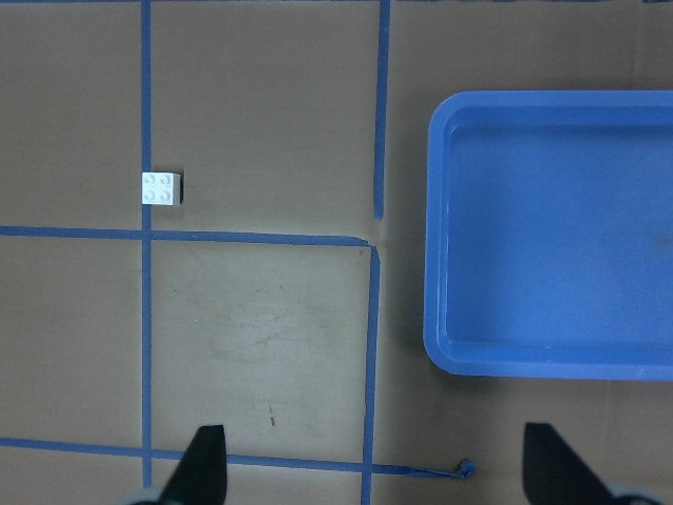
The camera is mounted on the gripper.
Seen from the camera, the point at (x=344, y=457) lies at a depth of 20.4 inches.
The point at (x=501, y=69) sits 18.6 inches from the camera.
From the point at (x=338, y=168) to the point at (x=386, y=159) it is 1.9 inches.
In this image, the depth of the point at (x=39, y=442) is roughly 21.4 inches.
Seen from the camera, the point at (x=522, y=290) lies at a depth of 19.2 inches.
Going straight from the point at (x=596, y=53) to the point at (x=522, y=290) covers 9.4 inches.
